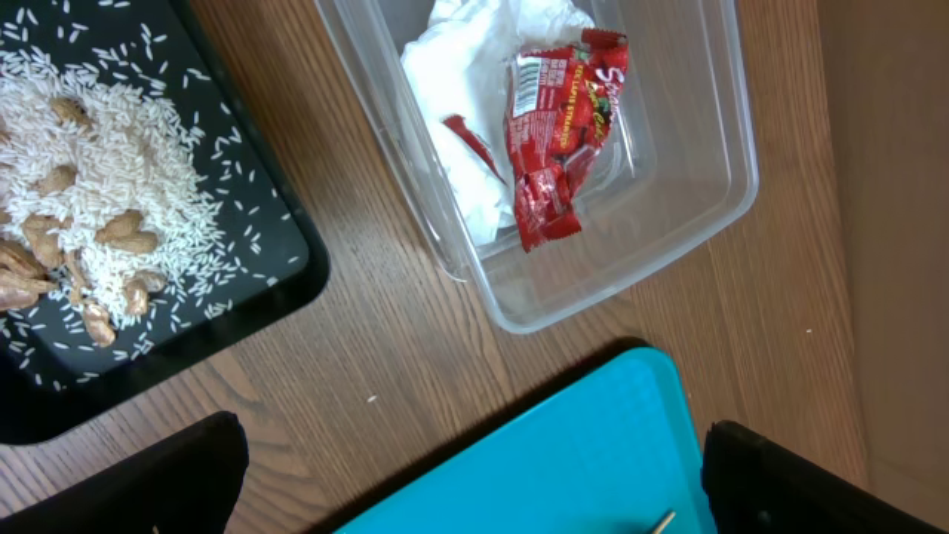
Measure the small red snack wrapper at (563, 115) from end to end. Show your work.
Real size ~ 11.4 cm
Edge pixels: (547, 240), (572, 46)
Size in pixels = sqrt((572 - 547)**2 + (240 - 46)**2) = 196 px
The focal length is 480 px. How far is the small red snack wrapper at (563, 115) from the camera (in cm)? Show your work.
Depth = focal length * real size / size in pixels = 480 * 11.4 / 196 = 27.9 cm
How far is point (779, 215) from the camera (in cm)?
44.8
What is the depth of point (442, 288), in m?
0.342
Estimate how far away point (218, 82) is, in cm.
26.3
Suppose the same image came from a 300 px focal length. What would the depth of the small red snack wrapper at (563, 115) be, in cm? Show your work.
Depth = focal length * real size / size in pixels = 300 * 11.4 / 196 = 17.4 cm
